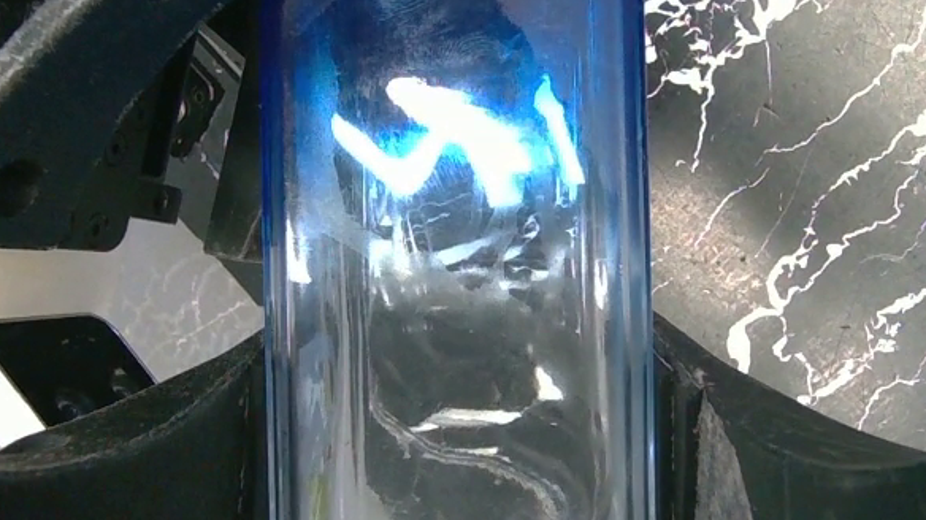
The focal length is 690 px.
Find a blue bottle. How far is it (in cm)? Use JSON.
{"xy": [459, 309], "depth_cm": 10.8}
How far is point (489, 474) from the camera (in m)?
0.107
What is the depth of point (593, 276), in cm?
10.9
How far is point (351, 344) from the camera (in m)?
0.107
